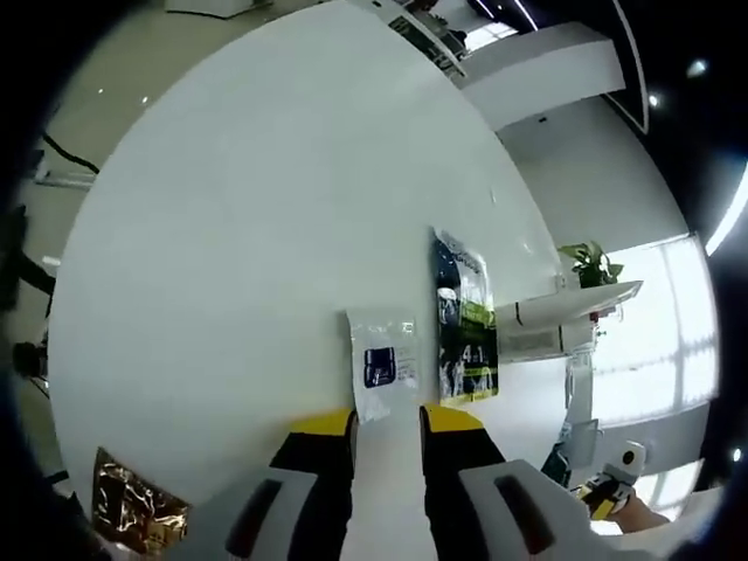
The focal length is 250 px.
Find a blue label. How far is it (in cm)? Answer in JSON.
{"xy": [380, 362], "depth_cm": 14.6}
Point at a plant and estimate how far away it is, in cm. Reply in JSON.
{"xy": [590, 263], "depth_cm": 83.8}
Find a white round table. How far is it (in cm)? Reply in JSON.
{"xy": [257, 234], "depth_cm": 10.7}
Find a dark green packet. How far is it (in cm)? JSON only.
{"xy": [465, 321], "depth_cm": 21.7}
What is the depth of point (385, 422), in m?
0.139
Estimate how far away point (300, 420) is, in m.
0.104
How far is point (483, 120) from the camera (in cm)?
70.1
